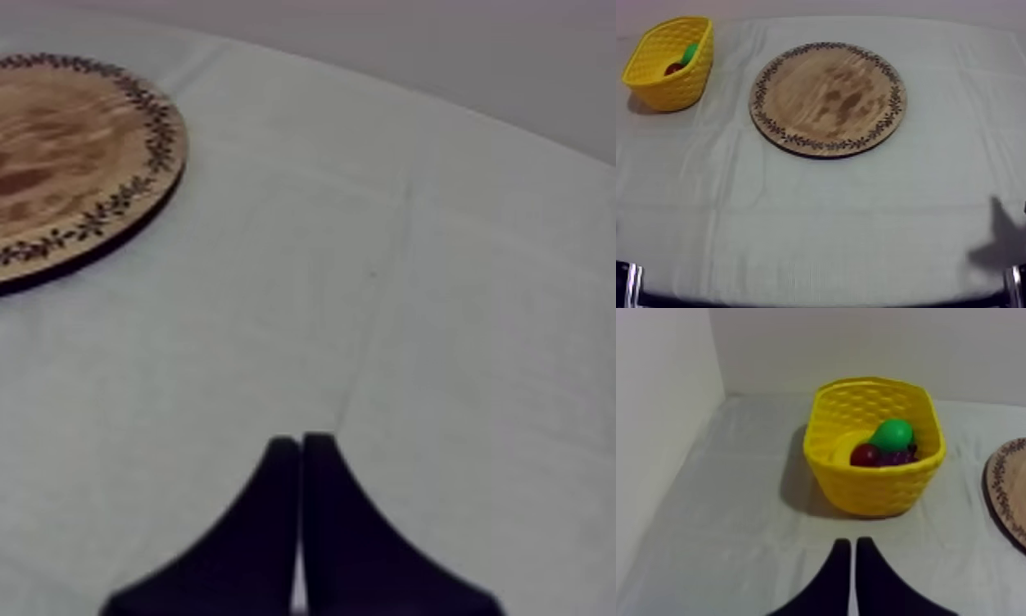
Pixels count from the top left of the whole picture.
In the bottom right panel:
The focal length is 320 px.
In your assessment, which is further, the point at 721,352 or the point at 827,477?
the point at 721,352

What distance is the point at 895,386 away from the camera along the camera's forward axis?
0.534m

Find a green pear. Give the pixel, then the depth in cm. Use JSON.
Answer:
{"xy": [892, 435], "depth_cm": 49.0}

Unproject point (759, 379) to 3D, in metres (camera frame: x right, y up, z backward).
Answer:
(-0.148, 0.196, -0.730)

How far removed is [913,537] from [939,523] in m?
0.046

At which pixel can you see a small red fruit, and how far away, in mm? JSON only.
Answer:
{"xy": [864, 455], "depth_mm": 480}

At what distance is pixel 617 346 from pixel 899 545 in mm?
487

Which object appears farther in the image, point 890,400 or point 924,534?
point 890,400

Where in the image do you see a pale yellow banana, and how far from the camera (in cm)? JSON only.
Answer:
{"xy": [845, 447], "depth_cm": 54.9}

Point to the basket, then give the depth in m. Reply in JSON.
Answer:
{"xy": [874, 484], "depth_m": 0.383}

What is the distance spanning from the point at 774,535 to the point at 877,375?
425mm

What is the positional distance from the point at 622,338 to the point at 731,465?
295 mm

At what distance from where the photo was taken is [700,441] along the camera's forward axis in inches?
24.52

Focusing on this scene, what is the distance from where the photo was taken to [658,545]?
0.432 metres

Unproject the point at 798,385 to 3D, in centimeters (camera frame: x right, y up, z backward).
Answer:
(-5.3, 17.8, -72.4)

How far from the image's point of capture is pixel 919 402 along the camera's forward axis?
509mm

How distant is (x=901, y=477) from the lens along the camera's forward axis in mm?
376

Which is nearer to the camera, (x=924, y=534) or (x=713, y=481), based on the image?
(x=924, y=534)

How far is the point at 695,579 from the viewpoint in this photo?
1.273 ft

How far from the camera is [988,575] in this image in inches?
13.68

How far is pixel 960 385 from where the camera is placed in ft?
2.139
